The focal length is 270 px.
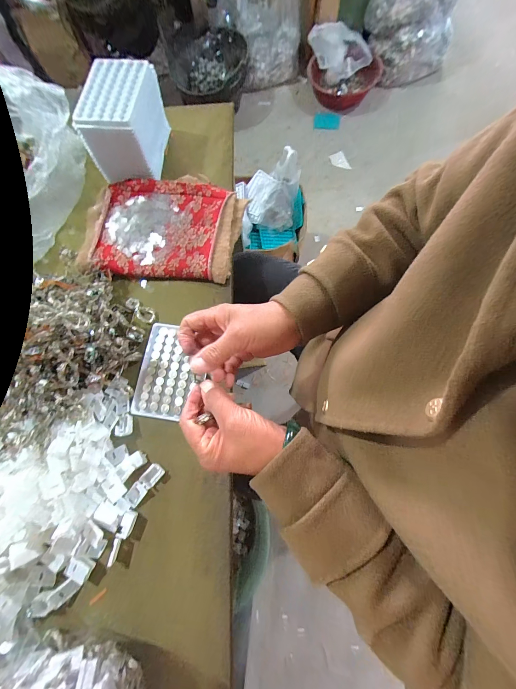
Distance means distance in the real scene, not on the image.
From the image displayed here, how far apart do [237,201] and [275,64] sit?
62.07 inches

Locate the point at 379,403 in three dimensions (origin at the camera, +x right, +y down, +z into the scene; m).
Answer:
(0.093, 0.046, 0.211)

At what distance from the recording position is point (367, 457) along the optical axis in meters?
0.23

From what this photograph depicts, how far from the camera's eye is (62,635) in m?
0.30

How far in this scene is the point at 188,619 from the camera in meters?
0.31

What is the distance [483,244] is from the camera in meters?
0.16

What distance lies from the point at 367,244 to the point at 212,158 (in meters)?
0.35

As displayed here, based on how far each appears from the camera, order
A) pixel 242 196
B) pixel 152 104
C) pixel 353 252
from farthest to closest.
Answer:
1. pixel 242 196
2. pixel 152 104
3. pixel 353 252

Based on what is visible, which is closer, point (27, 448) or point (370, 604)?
point (370, 604)

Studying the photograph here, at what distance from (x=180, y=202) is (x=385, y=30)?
1600 millimetres

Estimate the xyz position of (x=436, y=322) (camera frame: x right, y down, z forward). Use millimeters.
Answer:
(121, -15, 185)

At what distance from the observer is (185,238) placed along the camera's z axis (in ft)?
1.39

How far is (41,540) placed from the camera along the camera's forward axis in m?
0.30

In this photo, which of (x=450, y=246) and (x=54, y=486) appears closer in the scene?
(x=450, y=246)

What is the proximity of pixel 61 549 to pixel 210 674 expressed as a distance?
208mm

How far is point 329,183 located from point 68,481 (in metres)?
1.49

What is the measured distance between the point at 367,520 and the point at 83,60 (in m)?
1.94

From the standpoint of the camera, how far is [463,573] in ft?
0.50

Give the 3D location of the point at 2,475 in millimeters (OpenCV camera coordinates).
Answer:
(-288, 148, 309)

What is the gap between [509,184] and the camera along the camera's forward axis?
6.06 inches

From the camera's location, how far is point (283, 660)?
0.82 m

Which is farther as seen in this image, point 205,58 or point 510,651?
point 205,58

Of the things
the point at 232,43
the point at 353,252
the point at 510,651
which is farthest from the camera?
the point at 232,43
